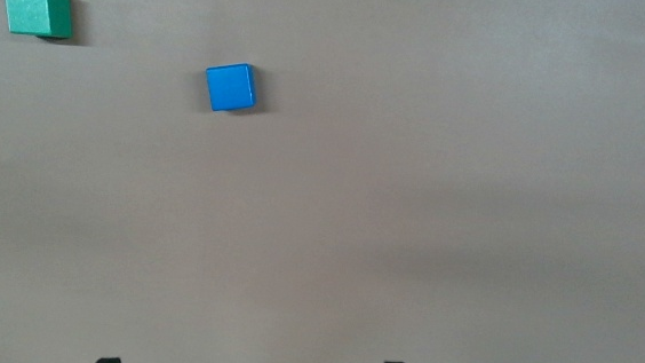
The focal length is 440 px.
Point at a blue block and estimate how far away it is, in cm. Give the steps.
Position in the image: (231, 85)
Endpoints: (229, 66), (235, 109)
Size in the image = √((235 − 229)² + (109 − 66)²) = 43 px
True size ≈ 5.0 cm
Distance from the camera = focal length × true size / size in the image = 440 × 5.0 / 43 = 51.2 cm
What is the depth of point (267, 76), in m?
0.562
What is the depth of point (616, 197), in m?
0.599
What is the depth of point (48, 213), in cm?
62.4
